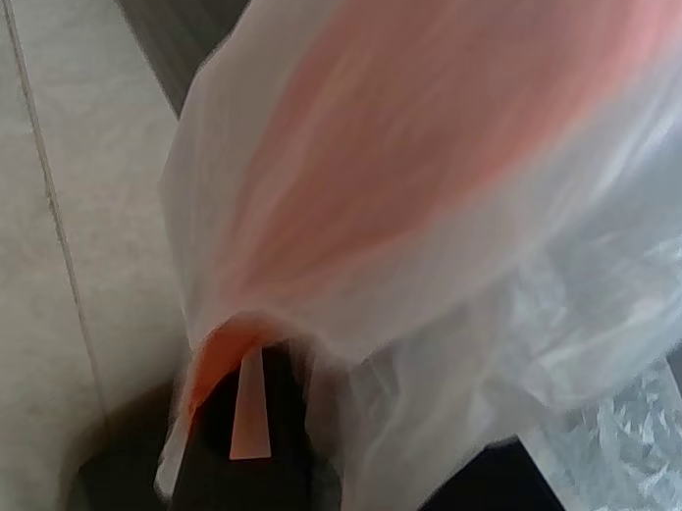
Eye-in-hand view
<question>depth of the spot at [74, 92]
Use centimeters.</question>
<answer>roughly 35.5 centimeters</answer>
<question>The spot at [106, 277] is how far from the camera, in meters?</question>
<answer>roughly 0.456 meters</answer>
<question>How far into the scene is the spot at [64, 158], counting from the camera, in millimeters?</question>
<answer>roughly 378 millimeters</answer>
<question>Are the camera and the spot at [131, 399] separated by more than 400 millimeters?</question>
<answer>yes</answer>
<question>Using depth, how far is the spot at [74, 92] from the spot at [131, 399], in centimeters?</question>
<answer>roughly 30.8 centimeters</answer>
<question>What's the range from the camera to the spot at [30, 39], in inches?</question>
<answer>roughly 12.8 inches</answer>
